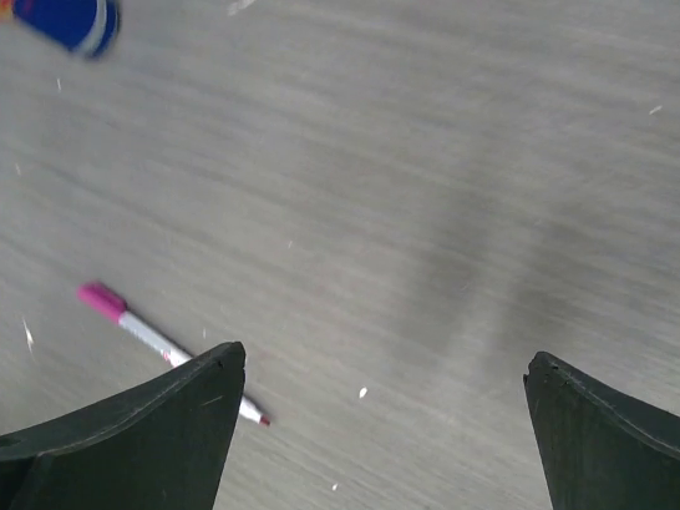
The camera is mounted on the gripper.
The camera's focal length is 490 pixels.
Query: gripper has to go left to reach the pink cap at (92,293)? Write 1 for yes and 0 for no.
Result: 1
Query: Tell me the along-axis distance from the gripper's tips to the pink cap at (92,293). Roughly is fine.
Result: 13 cm.
